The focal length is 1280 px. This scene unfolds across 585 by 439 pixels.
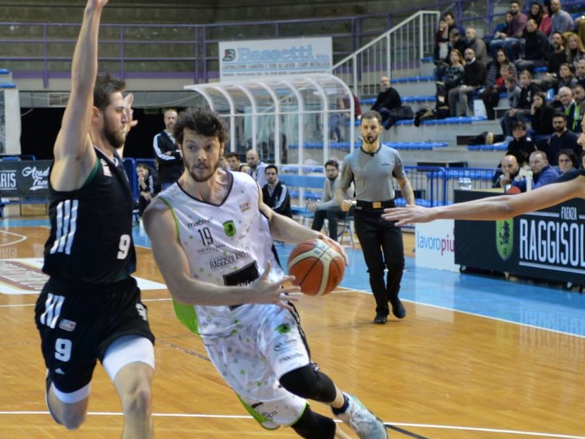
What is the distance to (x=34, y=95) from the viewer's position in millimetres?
31322

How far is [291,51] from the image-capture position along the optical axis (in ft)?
89.6

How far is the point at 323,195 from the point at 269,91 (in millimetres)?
3322

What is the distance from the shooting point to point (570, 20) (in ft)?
74.4

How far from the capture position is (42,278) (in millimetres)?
16519

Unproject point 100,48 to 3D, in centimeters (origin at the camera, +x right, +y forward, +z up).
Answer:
(-488, 3264, 433)

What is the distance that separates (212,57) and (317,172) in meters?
9.84

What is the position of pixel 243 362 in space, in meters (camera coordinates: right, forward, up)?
(-0.23, 5.86, -0.66)

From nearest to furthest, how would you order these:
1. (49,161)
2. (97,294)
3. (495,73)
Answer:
(97,294), (495,73), (49,161)

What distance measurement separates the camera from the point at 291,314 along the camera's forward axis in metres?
5.90

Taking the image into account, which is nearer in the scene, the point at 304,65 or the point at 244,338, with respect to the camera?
the point at 244,338

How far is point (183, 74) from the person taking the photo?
3243cm

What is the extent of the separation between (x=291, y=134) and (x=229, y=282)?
19.6 metres

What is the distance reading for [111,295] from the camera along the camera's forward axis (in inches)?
216

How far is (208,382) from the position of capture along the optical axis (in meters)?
9.51

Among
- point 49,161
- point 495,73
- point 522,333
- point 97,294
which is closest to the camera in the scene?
point 97,294

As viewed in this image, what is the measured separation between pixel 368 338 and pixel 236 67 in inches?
666

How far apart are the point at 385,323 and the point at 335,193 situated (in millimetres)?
1363

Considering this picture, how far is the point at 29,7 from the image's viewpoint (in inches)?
1308

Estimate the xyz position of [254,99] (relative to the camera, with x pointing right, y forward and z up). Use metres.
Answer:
(-0.76, 25.80, 2.40)

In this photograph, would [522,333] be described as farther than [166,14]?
No

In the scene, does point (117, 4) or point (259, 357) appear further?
point (117, 4)

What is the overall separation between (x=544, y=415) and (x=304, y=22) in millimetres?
25105
